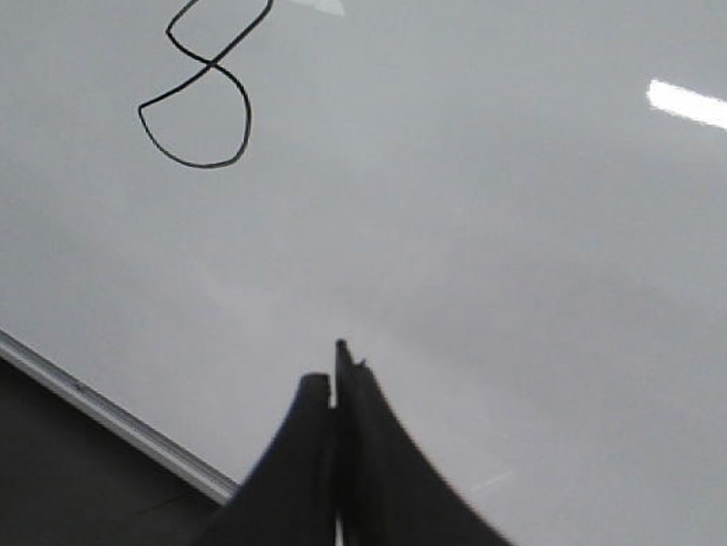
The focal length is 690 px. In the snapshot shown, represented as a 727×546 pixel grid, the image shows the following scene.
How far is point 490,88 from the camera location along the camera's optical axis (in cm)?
32.5

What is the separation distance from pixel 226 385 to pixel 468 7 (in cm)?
25.0

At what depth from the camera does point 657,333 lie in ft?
1.020

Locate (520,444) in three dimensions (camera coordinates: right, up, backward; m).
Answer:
(0.075, -0.083, -0.345)

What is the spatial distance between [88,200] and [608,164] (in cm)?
31.2

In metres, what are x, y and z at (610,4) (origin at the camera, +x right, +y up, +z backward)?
(0.106, 0.116, -0.300)

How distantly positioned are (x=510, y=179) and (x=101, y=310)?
0.277m

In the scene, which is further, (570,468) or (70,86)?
(70,86)

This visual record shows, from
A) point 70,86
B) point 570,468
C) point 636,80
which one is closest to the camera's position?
point 636,80

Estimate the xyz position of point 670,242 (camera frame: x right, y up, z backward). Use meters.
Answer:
(0.131, 0.013, -0.304)

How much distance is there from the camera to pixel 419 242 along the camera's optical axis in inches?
13.79

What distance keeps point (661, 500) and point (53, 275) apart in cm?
38.1

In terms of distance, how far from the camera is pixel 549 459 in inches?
13.39

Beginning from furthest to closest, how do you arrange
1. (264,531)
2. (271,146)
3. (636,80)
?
(271,146)
(636,80)
(264,531)

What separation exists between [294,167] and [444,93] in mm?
91

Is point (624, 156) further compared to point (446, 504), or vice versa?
point (624, 156)

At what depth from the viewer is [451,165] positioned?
0.338 metres

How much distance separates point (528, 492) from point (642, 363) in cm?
8.5

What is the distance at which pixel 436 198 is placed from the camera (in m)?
0.343

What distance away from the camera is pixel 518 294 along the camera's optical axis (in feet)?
1.094

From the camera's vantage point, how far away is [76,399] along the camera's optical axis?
465 millimetres

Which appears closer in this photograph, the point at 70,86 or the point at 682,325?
the point at 682,325

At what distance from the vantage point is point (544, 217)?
324mm
